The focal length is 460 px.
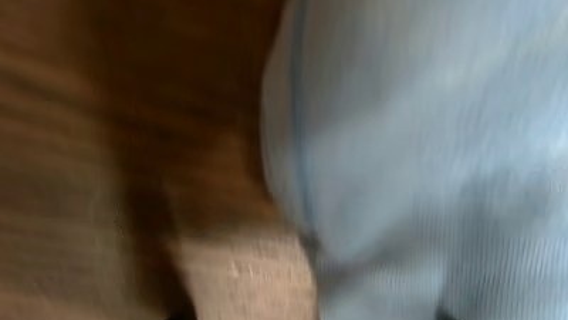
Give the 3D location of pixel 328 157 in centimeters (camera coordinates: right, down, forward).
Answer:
(0.8, 0.0, 8.0)

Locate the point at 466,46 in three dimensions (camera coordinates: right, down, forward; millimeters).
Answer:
(29, -18, 72)

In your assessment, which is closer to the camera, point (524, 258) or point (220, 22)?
point (220, 22)

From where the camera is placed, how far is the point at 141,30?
0.233ft

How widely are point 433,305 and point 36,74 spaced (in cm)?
8.5

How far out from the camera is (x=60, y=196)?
0.082m

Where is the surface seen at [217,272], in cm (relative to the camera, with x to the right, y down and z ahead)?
(-1.3, 2.2, 9.0)

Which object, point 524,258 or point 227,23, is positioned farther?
point 524,258

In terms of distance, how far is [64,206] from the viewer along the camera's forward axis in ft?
0.273

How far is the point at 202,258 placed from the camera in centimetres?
8.9

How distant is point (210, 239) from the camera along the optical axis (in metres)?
0.087

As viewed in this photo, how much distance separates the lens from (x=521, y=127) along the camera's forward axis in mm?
79

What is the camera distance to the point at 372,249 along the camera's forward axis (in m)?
0.089

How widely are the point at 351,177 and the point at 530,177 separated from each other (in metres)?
0.034

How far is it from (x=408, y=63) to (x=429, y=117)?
0.010 meters

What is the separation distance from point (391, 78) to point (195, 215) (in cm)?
4.2

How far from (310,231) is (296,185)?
0.033ft

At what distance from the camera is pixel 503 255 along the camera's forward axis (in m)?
0.090

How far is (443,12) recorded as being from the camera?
0.070 meters

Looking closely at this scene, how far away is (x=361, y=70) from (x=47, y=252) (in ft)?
0.214
